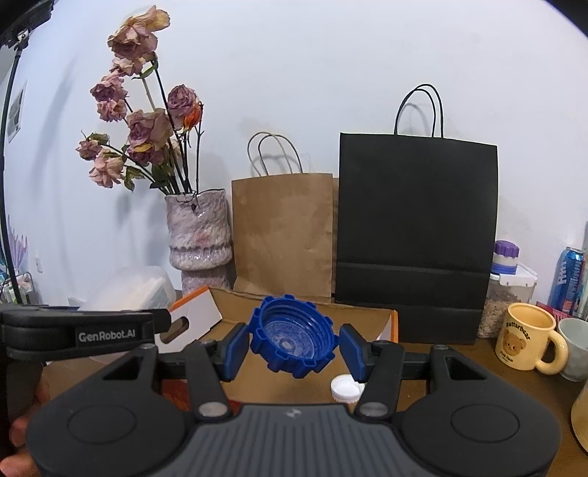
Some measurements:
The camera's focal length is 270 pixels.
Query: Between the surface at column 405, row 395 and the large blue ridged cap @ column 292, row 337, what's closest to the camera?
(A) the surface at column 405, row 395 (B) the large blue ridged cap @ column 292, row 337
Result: B
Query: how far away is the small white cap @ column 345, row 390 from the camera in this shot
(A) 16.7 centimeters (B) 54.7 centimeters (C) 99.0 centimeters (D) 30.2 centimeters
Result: D
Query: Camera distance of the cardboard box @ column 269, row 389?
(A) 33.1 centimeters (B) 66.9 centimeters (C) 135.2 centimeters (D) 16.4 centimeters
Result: A
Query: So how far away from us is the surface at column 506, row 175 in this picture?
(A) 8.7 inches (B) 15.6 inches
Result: B
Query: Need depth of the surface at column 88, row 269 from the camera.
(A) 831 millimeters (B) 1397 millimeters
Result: A
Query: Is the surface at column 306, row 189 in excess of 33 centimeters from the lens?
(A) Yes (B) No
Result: A
